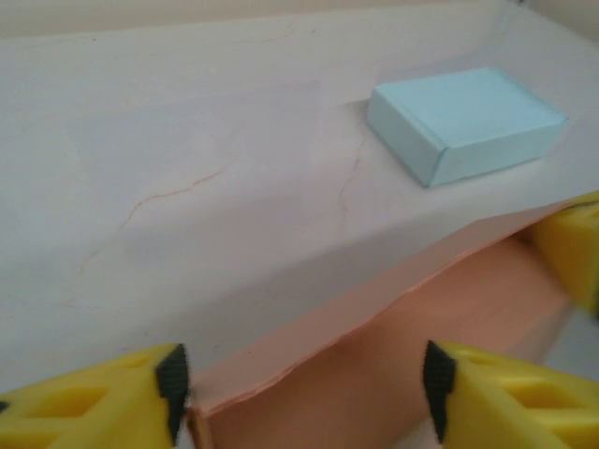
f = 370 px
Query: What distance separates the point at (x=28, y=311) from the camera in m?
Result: About 0.22 m.
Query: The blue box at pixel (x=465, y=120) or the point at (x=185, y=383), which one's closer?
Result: The point at (x=185, y=383).
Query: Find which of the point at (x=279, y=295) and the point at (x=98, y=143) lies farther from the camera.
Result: The point at (x=98, y=143).
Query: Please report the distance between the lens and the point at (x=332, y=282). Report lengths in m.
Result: About 0.25 m.
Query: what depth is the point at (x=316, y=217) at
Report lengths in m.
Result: About 0.29 m.
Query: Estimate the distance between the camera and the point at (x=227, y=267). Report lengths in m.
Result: About 0.25 m.
